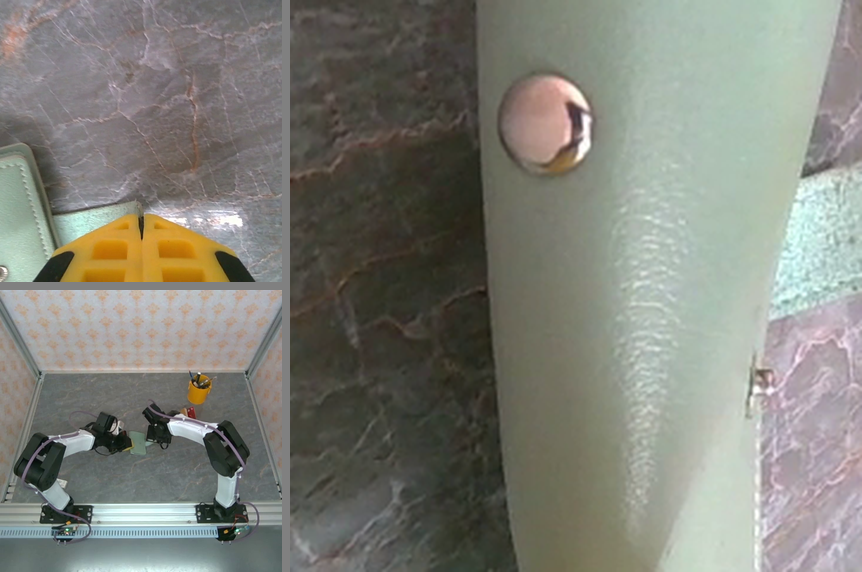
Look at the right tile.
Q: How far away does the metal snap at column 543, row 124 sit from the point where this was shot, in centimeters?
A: 7.4 cm.
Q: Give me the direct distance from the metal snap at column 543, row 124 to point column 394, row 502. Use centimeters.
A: 5.9 cm.
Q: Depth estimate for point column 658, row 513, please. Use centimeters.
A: 8.3 cm.
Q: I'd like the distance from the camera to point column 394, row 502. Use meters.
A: 0.113 m.
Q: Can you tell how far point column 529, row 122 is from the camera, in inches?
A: 2.9 in.
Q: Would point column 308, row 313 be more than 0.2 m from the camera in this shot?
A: No.
